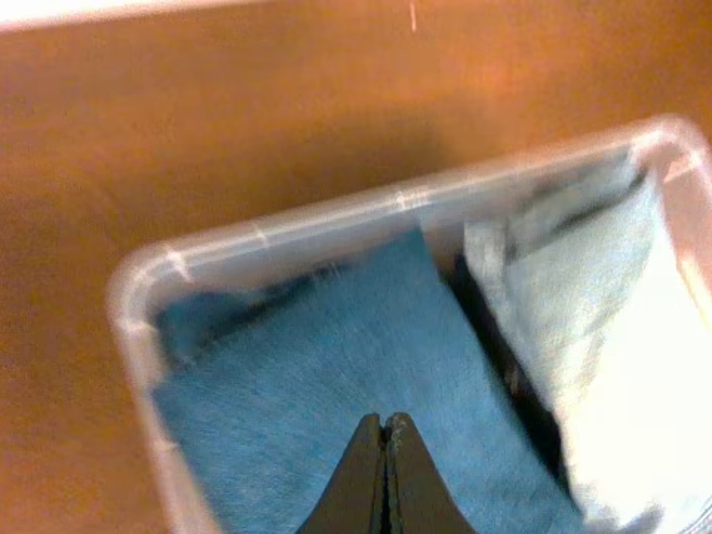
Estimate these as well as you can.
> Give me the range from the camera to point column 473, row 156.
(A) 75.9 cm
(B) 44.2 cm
(B) 44.2 cm
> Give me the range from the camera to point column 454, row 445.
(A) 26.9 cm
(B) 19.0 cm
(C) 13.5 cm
(A) 26.9 cm
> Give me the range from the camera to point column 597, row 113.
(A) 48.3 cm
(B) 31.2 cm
(A) 48.3 cm
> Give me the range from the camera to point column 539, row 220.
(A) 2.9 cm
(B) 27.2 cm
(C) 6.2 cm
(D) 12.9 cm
(B) 27.2 cm
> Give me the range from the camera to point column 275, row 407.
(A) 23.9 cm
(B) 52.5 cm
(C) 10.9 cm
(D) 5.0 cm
(A) 23.9 cm
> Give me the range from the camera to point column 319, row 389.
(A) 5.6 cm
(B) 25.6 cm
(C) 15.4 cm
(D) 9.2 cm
(B) 25.6 cm
